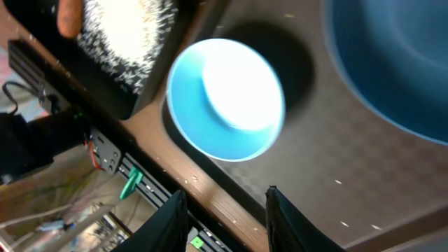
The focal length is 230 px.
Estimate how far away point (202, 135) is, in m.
0.26
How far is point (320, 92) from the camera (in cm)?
21.6
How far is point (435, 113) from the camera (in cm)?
16.1
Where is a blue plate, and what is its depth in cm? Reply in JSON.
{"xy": [231, 143], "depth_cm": 25.5}
